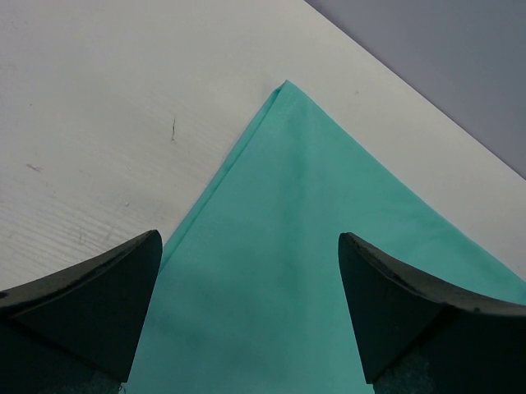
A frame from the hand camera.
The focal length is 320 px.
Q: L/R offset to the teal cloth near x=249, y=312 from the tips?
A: left 0.3 cm
